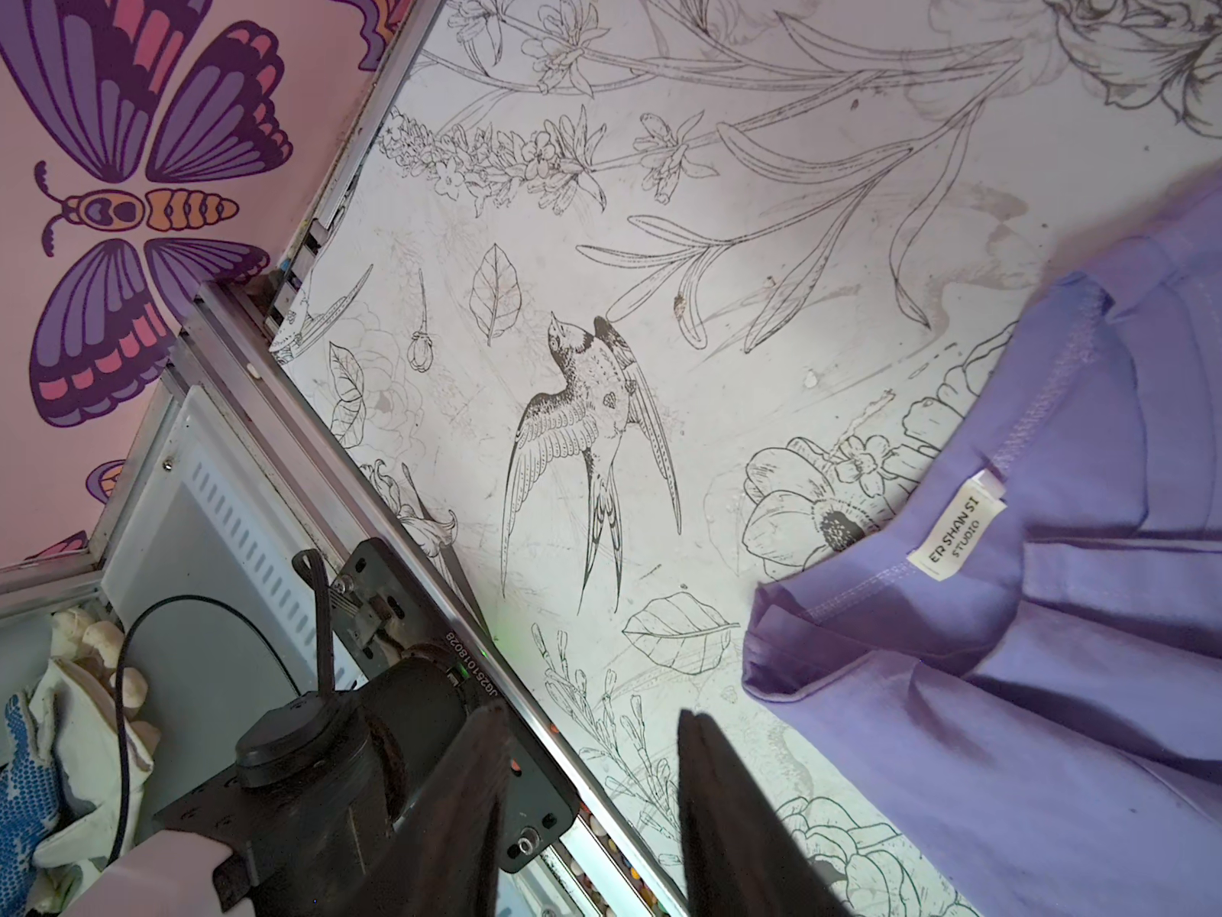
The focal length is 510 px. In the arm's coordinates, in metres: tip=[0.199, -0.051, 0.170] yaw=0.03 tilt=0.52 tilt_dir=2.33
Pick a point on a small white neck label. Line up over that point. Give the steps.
Small white neck label: pixel (976, 504)
Going straight down, the gripper lands at: (716, 527)
Offset right in the image ≈ 0.104 m
Offset up in the image ≈ 0.017 m
Image right, in the arm's axes = (cos(yaw), sin(yaw)) = (cos(0.03), sin(0.03)) = (1.000, 0.030)
Image up, in the arm's axes = (-sin(yaw), cos(yaw)) = (-0.030, 1.000)
Move = offset right × image right + offset up × image up = 0.104 × (1.000, 0.030) + 0.017 × (-0.030, 1.000) = (0.103, 0.020) m
New position = tip + move = (0.199, -0.051) + (0.103, 0.020) = (0.302, -0.031) m
Distance to move = √(0.103² + 0.020²) = 0.105 m
Lined up before moving (within 0.02 m)? 0.105 ≥ 0.02, so no
